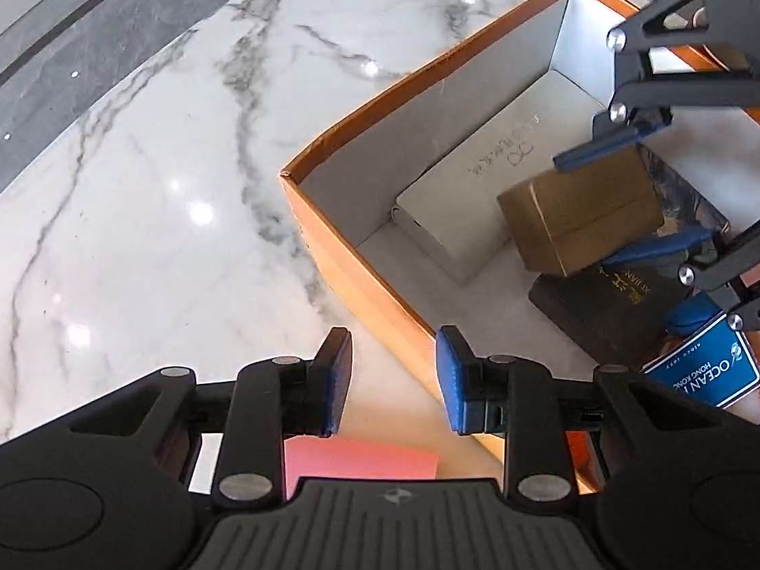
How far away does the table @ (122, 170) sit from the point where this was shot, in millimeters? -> About 345 millimeters.
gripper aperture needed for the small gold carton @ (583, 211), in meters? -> About 0.042 meters across.
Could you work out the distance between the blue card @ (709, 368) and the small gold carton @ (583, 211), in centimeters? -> It comes to 9.4 centimeters.
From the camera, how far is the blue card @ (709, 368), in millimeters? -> 190 millimeters, roughly.
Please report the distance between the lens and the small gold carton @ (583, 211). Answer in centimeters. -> Roughly 20.5 centimeters from the viewpoint.
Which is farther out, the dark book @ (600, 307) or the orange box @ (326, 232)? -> The dark book.
